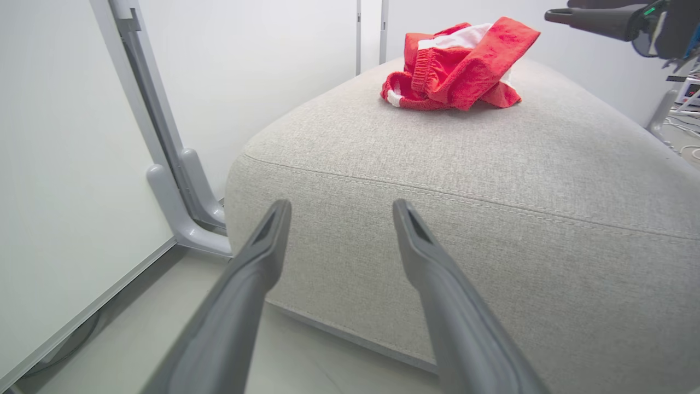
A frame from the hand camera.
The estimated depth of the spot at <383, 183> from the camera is 0.258 m.
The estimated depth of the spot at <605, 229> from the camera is 0.200 m.
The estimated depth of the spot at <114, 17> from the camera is 0.403 m.
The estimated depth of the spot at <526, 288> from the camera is 0.220 m.
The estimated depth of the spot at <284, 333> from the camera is 0.469 m.
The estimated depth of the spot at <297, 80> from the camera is 0.918 m.
